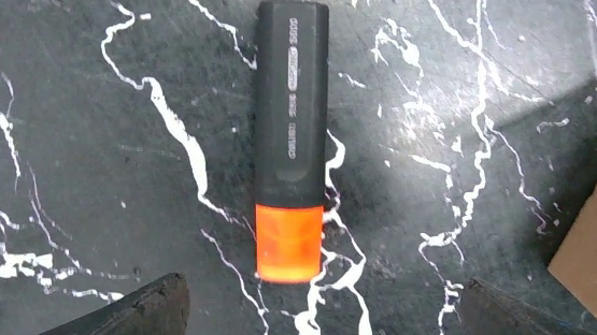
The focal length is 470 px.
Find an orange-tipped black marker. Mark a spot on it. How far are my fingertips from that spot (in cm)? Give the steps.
Where the fingertips would meet: pixel (322, 284), depth ≈ 14.9 cm
Orange-tipped black marker: pixel (293, 25), depth ≈ 15.7 cm
Forward = object depth - fingertip depth = 15.7 - 14.9 = 0.8 cm
Right of the fingertips ≈ -1.0 cm
Down from the fingertips ≈ -8.7 cm
Straight-line distance = √(forward² + right² + down²) = √(0.8² + (-1.0)² + (-8.7)²) = 8.8 cm
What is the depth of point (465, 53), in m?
0.18
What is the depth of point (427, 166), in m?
0.20
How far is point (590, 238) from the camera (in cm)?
19.9
